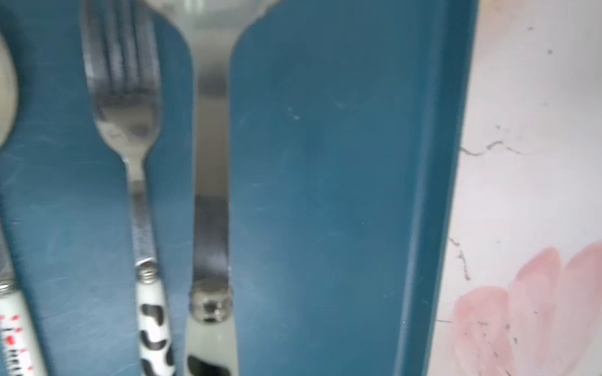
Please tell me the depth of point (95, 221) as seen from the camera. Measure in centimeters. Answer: Around 12.3cm
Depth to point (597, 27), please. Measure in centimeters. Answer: Around 19.5cm
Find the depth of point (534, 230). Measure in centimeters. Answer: Around 21.3cm
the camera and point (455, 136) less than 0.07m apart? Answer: Nope
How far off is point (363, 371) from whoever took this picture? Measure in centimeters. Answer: Around 19.3cm
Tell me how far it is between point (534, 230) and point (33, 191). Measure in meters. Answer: Around 0.227m
